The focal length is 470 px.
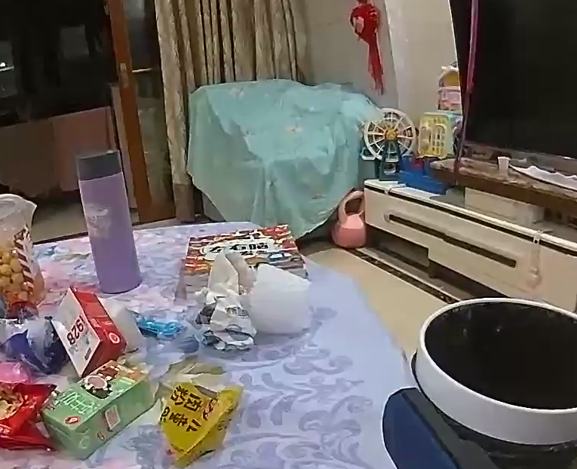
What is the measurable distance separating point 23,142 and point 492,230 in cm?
357.9

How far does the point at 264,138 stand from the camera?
86.44 inches

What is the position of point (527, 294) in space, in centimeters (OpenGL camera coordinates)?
(77.9, -17.7, -134.2)

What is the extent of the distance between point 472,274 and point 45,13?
3.512 metres

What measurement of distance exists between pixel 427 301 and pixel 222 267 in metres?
1.270

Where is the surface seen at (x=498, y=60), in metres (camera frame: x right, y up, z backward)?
(0.770, 0.602, -1.442)

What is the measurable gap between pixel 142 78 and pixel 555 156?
7.945ft

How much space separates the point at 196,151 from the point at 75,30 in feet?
5.716

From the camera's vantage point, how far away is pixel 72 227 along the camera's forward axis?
2951mm

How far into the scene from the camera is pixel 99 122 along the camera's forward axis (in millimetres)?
3665

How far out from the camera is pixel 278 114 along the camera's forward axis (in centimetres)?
232.3

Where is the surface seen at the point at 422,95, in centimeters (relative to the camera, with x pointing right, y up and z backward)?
(67.3, 66.9, -213.9)

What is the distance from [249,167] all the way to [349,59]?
3.311ft

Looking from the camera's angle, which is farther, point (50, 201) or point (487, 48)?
point (50, 201)

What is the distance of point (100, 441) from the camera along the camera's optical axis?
0.311 m

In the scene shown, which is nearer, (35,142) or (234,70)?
(234,70)

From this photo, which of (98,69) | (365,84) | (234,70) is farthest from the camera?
(98,69)

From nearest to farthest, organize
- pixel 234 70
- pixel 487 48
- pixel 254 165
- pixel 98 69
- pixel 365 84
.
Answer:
pixel 487 48, pixel 254 165, pixel 365 84, pixel 234 70, pixel 98 69

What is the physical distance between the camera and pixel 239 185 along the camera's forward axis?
2.200 metres

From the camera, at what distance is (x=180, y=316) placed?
52.9cm

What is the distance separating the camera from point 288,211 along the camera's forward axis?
2.061m

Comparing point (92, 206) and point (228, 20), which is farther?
point (228, 20)

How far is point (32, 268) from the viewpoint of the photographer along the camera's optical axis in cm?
57.2
